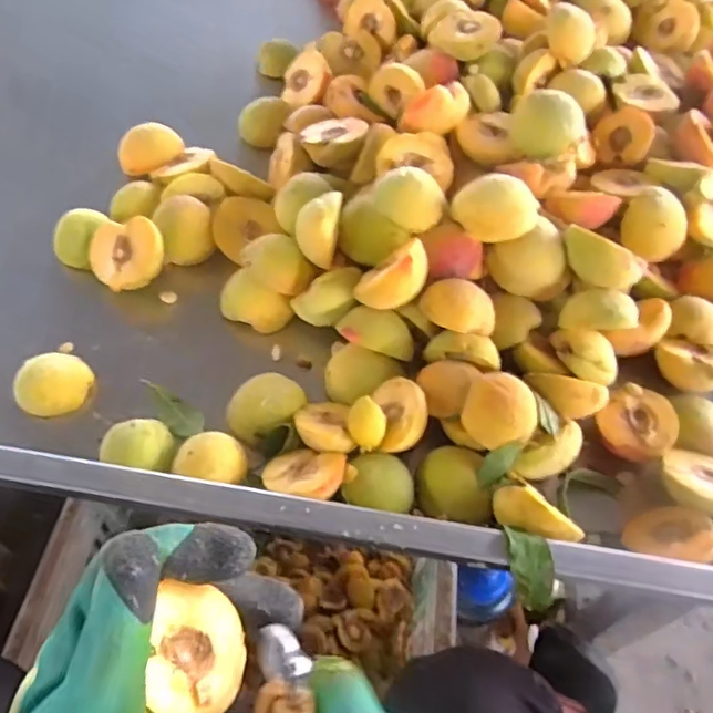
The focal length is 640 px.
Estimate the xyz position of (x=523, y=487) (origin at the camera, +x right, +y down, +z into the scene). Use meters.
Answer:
(0.116, 0.092, 0.446)

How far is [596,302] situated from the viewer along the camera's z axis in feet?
1.706

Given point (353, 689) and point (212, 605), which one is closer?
point (353, 689)

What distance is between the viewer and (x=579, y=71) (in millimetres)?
670

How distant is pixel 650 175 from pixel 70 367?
55.8 cm

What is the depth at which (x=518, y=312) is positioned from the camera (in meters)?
0.547

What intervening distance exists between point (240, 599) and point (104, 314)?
0.357m

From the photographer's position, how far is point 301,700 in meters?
0.246

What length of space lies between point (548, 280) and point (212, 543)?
1.235 ft

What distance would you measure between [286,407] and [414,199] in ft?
0.666

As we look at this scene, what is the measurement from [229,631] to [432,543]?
16.7cm

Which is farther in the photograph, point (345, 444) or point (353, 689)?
point (345, 444)

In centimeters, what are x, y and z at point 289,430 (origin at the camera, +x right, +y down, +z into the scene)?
(-5.0, 5.5, 48.0)

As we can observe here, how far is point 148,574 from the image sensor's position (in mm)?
243

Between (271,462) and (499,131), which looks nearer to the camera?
(271,462)

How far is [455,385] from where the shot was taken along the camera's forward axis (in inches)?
19.38

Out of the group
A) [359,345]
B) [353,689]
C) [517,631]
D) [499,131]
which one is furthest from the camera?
[517,631]

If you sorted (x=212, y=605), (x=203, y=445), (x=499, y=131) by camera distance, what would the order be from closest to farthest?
(x=212, y=605) → (x=203, y=445) → (x=499, y=131)

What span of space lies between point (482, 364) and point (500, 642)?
1.460 ft

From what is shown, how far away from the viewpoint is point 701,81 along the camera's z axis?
703mm

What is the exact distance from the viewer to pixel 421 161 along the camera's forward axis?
22.63 inches

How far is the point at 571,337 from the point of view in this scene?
0.530m

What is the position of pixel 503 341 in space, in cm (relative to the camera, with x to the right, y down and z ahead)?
(12.4, -1.3, 53.9)
